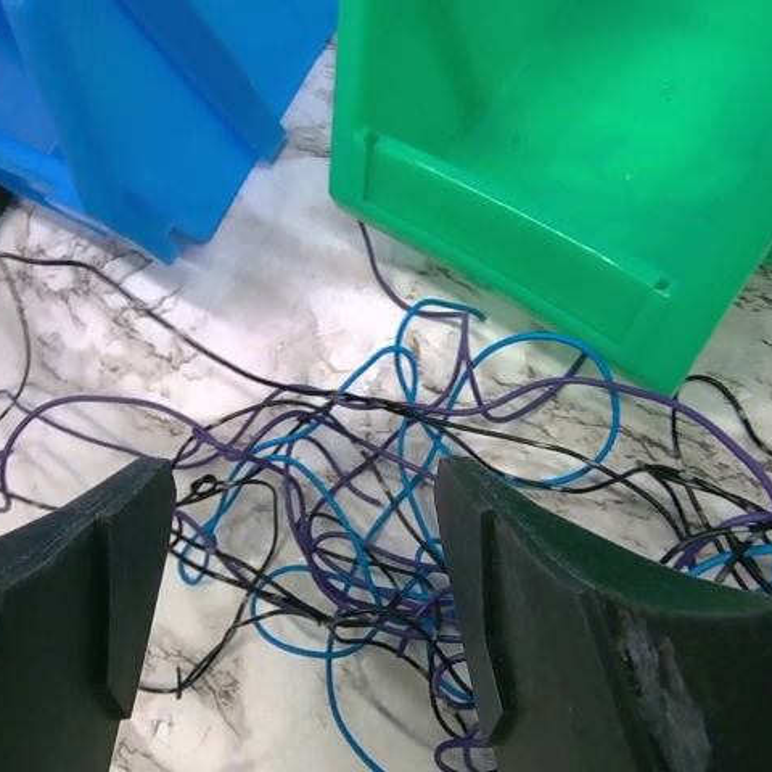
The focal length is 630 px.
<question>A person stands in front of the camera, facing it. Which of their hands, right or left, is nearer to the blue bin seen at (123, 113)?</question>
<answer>right</answer>
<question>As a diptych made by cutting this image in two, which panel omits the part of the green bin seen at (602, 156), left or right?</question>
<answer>left</answer>
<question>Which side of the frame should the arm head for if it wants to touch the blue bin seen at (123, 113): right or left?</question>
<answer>left</answer>
